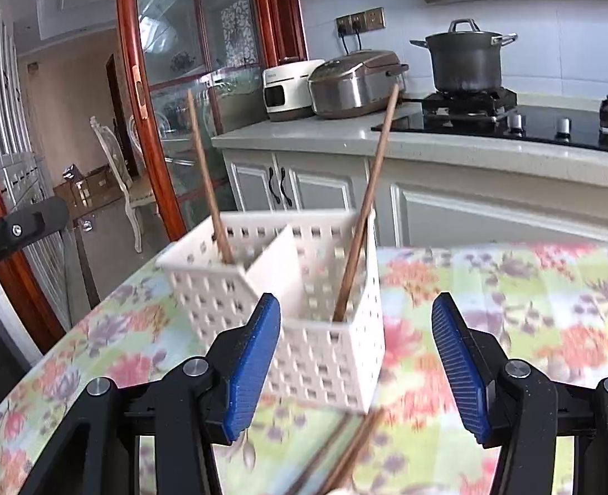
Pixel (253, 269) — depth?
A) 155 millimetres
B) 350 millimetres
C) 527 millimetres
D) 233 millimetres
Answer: D
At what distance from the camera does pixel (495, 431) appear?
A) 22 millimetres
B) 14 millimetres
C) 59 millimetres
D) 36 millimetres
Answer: C
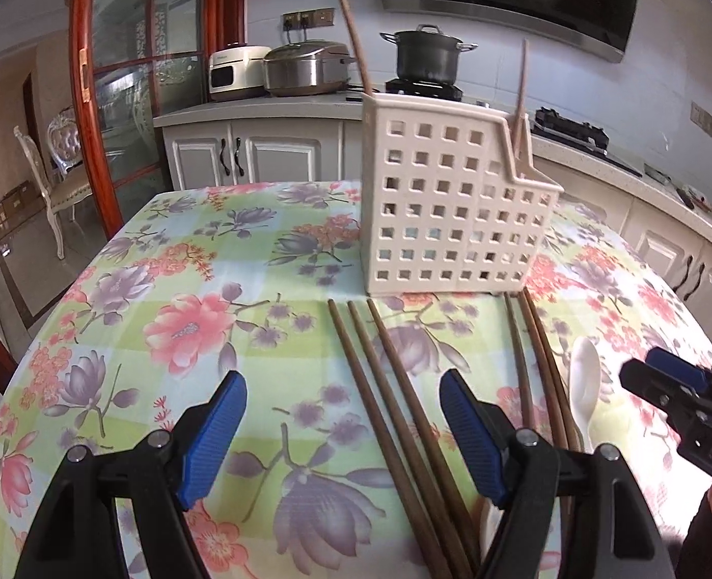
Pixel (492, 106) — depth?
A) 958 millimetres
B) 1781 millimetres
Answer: A
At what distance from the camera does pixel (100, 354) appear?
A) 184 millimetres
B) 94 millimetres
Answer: A
